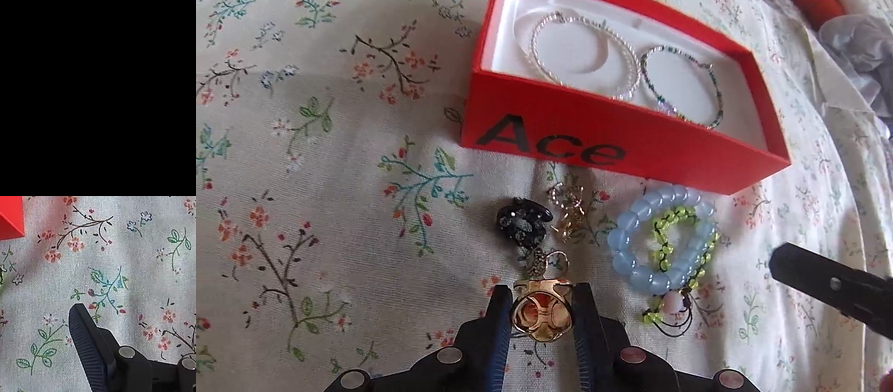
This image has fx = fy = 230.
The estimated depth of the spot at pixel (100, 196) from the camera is 0.17 metres.
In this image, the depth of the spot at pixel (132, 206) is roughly 0.17 metres.
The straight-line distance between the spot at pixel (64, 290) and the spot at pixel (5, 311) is 0.05 metres.
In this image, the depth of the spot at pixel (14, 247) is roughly 0.16 metres.
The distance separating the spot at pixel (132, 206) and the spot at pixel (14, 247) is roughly 0.10 metres.
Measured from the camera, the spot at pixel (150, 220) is 0.17 metres away.
